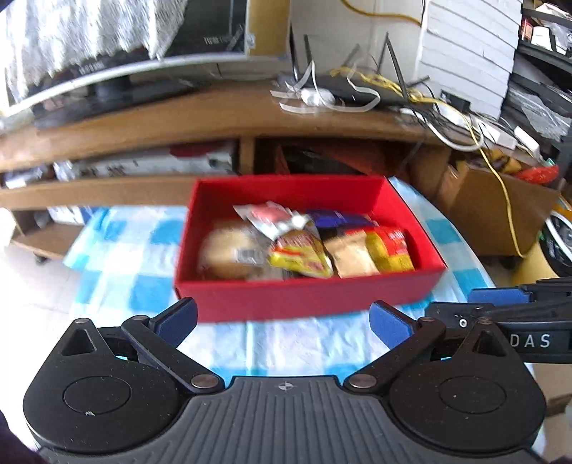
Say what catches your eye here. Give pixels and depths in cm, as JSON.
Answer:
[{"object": "red box", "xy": [307, 296], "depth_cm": 25.1}, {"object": "snack packets", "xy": [303, 247], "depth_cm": 29.7}, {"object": "bun", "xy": [228, 253], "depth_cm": 27.7}, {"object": "sausage pack", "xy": [271, 217], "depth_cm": 32.5}]

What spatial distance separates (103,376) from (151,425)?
24mm

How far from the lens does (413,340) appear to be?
0.077m

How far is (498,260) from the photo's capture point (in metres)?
0.734

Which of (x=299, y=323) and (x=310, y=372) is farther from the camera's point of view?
(x=299, y=323)

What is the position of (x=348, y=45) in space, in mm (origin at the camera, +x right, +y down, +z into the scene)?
(179, -554, 596)

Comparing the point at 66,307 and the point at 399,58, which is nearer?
the point at 66,307

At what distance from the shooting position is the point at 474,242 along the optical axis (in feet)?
1.727

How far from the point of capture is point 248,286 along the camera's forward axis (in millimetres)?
228

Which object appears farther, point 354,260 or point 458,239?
point 458,239

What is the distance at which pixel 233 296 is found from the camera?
236 mm

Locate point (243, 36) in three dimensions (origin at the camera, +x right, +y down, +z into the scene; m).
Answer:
(-0.083, -0.416, 0.423)

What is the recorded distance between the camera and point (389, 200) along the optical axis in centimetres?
37.4

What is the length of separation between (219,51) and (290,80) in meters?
0.173

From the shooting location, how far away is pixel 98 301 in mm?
263

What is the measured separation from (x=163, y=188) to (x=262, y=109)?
20.8cm

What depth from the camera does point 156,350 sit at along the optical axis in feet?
0.235

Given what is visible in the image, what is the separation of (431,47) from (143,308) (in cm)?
90.5
